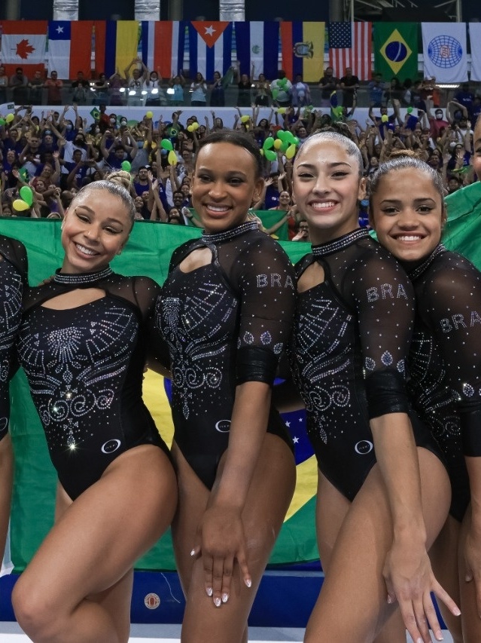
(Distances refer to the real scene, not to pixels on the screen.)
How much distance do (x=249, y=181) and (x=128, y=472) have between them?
3.35 feet

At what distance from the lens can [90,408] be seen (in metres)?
2.48

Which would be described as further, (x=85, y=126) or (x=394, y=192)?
(x=85, y=126)

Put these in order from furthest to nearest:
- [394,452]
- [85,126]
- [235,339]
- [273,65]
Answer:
[273,65] → [85,126] → [235,339] → [394,452]

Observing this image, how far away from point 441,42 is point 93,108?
27.9ft

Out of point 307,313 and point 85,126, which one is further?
point 85,126

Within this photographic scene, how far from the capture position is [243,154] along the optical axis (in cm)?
254

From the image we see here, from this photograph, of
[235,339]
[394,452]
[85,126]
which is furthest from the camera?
[85,126]

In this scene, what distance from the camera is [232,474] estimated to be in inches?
85.7

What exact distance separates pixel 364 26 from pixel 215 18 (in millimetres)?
5426

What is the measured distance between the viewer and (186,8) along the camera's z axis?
862 inches

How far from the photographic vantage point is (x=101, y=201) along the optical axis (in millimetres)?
2688

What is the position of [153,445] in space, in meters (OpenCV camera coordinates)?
(-0.28, 0.40, 2.50)

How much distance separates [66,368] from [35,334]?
6.6 inches

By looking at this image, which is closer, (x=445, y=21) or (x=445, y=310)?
(x=445, y=310)

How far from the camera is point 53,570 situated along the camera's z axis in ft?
7.01

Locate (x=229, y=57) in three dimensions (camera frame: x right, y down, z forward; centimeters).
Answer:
(-27, -635, 1856)

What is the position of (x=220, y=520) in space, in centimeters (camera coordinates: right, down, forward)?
(-6, 55, 213)

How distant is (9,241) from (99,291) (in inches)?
16.2

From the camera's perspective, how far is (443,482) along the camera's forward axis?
216 centimetres

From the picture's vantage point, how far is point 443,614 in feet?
7.59

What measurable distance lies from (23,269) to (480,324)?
1.58 metres

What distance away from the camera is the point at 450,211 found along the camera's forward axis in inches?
149
